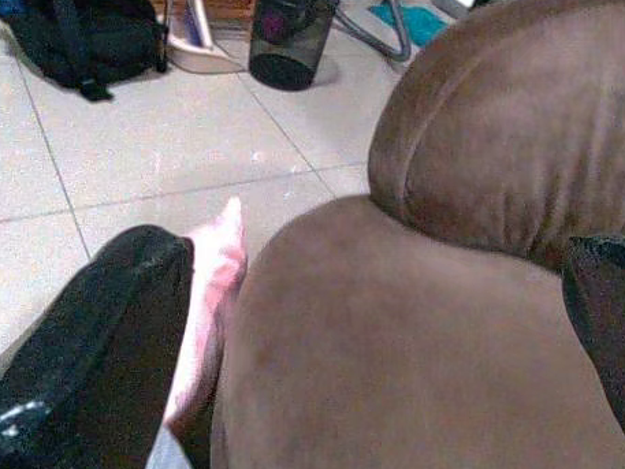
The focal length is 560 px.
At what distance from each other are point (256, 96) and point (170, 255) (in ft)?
4.852

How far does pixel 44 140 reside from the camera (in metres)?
1.193

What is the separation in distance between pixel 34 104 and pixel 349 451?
1154 millimetres

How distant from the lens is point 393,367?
49.8cm

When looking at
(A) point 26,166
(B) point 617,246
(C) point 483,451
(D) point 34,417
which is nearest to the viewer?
(D) point 34,417

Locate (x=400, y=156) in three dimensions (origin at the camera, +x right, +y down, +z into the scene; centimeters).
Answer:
(10.1, -9.0, 63.2)

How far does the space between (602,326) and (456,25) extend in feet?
1.974

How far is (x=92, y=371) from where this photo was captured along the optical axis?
6.3 cm

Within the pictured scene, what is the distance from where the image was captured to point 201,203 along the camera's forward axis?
3.835 feet

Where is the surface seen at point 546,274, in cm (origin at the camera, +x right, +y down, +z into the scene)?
(29.5, 5.0, 68.9)

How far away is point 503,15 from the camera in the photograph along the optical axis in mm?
606

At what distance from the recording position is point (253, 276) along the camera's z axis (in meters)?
0.601

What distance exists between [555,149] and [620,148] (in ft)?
0.237

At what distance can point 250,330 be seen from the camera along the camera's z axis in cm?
53.6

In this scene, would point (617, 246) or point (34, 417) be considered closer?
point (34, 417)

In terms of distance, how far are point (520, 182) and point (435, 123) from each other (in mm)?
125

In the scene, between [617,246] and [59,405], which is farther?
[617,246]

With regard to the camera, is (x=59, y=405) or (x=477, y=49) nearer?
(x=59, y=405)

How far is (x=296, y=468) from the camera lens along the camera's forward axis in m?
0.440

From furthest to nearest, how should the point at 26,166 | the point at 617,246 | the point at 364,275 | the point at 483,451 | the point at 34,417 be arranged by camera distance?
the point at 26,166 > the point at 364,275 > the point at 483,451 > the point at 617,246 > the point at 34,417

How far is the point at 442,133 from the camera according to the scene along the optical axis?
0.604 m

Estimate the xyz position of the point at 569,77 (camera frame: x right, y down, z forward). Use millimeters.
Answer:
(282, -173, 587)

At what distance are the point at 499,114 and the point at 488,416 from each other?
1.032 feet
